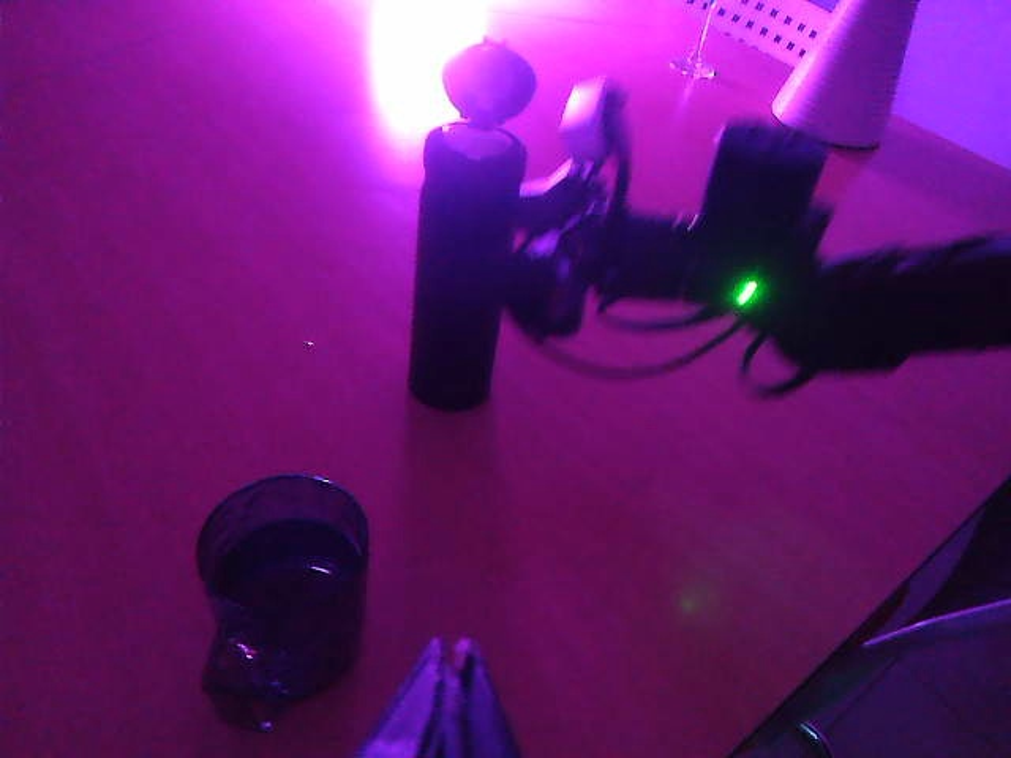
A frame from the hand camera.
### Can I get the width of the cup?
about 7.2 centimetres

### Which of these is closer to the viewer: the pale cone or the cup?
the cup

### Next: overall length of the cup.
about 11.8 centimetres

